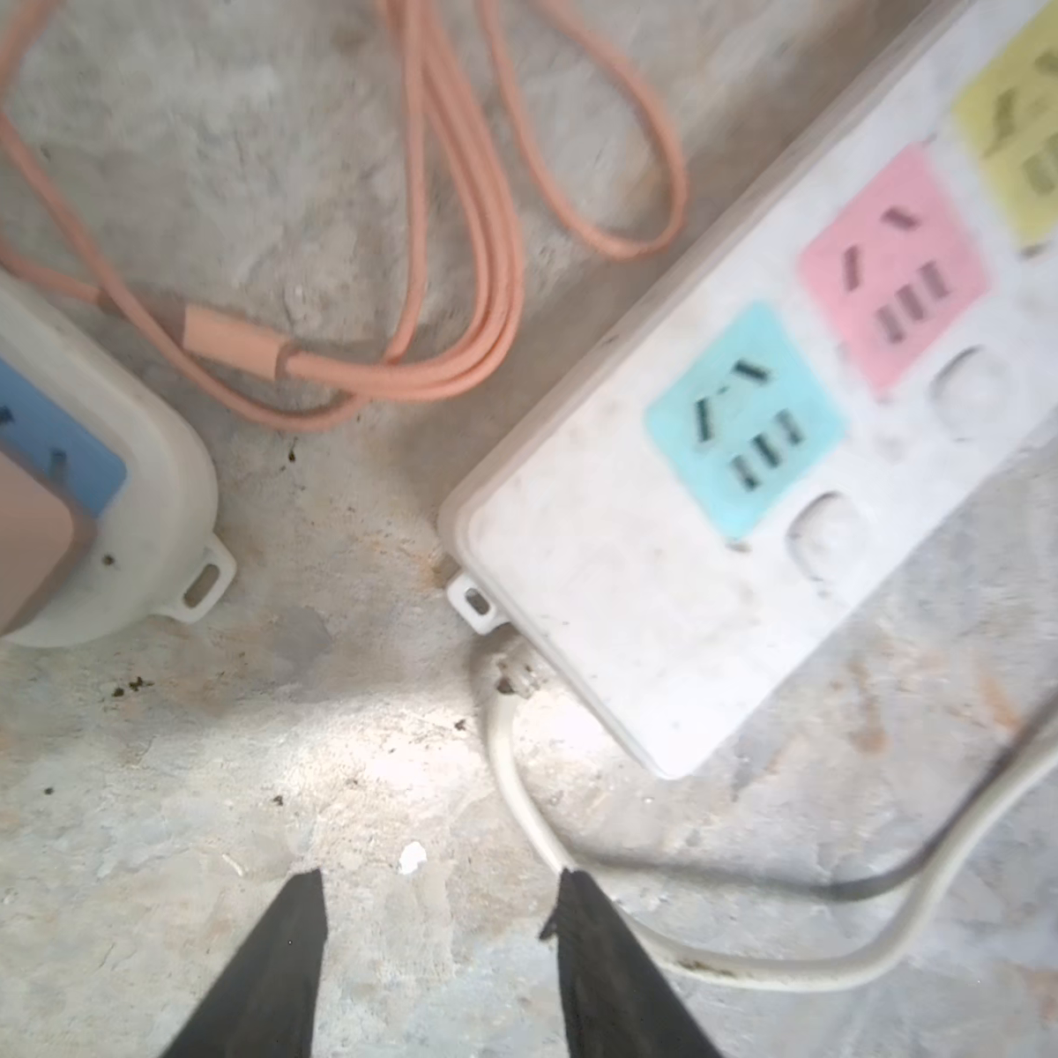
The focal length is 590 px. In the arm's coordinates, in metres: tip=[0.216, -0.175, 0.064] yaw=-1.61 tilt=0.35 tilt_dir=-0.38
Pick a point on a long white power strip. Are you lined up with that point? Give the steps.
Long white power strip: at (1055, 148)
Where the gripper would land: (407, 732)
Gap right in the picture ≈ 0.132 m
Gap up in the picture ≈ 0.125 m
Picture right, in the arm's axes = (cos(yaw), sin(yaw)) = (cos(-1.61), sin(-1.61)) = (-0.039, -0.999)
Picture up, in the arm's axes = (-sin(yaw), cos(yaw)) = (0.999, -0.039)
Move = gap right × picture right + gap up × picture up = 0.132 × (-0.039, -0.999) + 0.125 × (0.999, -0.039) = (0.120, -0.137) m
New position = tip + move = (0.216, -0.175) + (0.120, -0.137) = (0.336, -0.312) m
Distance to move = √(0.120² + (-0.137)²) = 0.182 m
Lined up (within 0.02 m)? 0.182 ≥ 0.02, so no
